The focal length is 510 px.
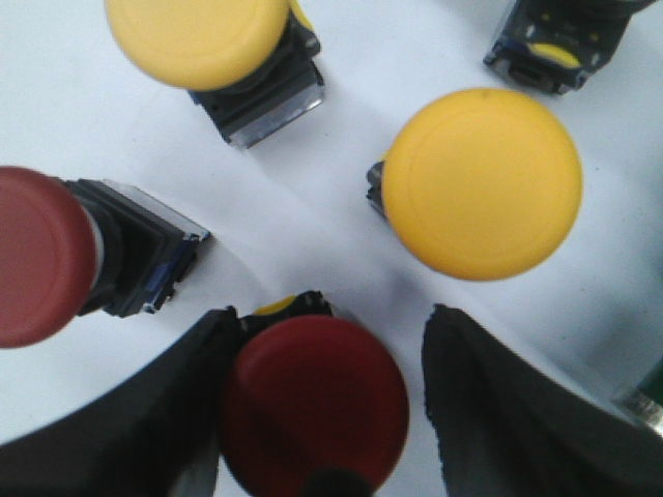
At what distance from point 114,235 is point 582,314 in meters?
0.145

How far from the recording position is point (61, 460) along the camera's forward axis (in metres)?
0.062

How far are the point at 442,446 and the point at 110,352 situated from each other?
4.84 inches

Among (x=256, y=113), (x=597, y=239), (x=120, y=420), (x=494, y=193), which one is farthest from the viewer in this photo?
(x=597, y=239)

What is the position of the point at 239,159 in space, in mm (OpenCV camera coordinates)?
(-32, -23, 177)

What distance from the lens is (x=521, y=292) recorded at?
0.170 meters

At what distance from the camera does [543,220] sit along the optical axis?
0.097 meters

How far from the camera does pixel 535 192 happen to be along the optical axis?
0.097 metres

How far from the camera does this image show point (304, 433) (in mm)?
98

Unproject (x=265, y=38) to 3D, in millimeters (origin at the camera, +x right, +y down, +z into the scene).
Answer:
(-13, -38, 103)

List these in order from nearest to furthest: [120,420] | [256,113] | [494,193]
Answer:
[120,420]
[494,193]
[256,113]

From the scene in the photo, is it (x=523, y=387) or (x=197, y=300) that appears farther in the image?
(x=197, y=300)

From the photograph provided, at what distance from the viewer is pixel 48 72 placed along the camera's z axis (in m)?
0.182

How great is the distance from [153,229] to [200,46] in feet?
0.199

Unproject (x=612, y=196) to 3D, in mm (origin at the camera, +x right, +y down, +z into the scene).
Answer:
(93, -10, 169)

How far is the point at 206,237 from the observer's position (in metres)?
0.177

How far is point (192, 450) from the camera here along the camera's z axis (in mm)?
90

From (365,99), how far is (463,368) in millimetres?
104

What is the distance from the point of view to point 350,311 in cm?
17.4

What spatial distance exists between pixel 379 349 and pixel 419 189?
0.110ft

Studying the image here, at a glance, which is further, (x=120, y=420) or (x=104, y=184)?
(x=104, y=184)

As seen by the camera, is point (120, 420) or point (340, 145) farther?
point (340, 145)

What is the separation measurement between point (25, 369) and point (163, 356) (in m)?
0.118
